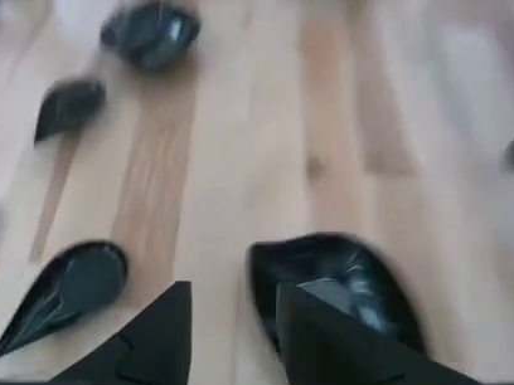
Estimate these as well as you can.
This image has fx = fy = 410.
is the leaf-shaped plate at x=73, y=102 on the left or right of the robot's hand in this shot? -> left
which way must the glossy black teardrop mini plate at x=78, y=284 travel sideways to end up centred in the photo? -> right
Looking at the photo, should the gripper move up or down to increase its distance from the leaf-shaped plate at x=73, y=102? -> down
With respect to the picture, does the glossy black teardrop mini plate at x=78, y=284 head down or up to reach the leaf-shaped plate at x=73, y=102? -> up
